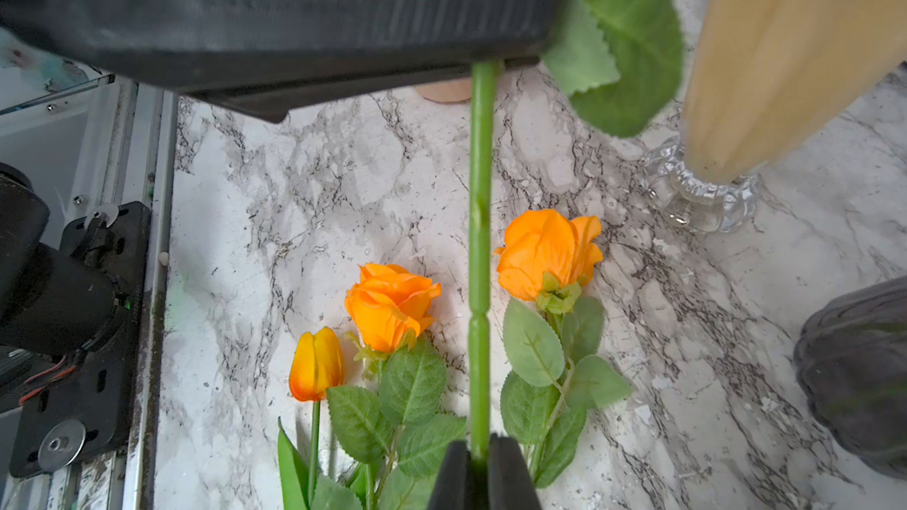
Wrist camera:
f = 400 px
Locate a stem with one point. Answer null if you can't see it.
(478, 256)
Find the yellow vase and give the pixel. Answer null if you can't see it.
(820, 11)
